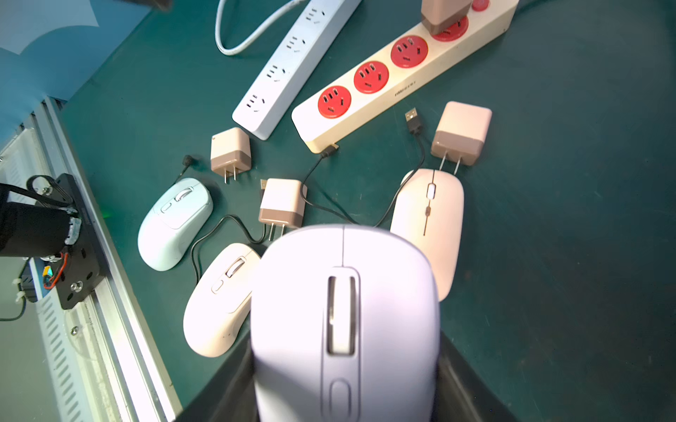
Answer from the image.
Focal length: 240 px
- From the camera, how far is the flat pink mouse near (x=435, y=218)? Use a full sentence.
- The camera depth at the flat pink mouse near (x=435, y=218) is 0.203 m.
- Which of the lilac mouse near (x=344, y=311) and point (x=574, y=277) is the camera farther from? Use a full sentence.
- From the camera's viewpoint, the farther of the lilac mouse near (x=344, y=311) and point (x=574, y=277) is point (x=574, y=277).
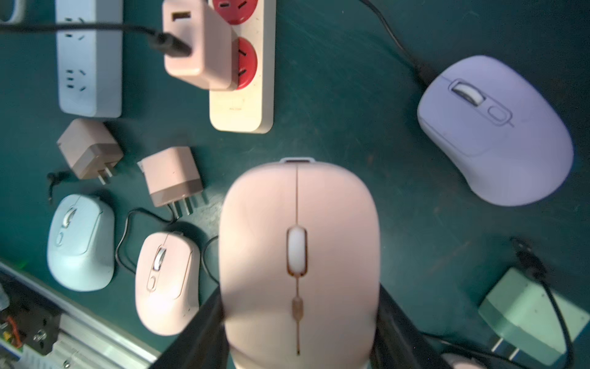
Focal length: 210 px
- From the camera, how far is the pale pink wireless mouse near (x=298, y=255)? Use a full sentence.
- The camera depth at the pale pink wireless mouse near (x=298, y=255) is 0.071 m.
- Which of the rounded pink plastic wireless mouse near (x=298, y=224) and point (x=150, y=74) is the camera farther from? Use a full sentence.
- From the camera's viewpoint, the farther of the rounded pink plastic wireless mouse near (x=298, y=224) and point (x=150, y=74) is point (x=150, y=74).
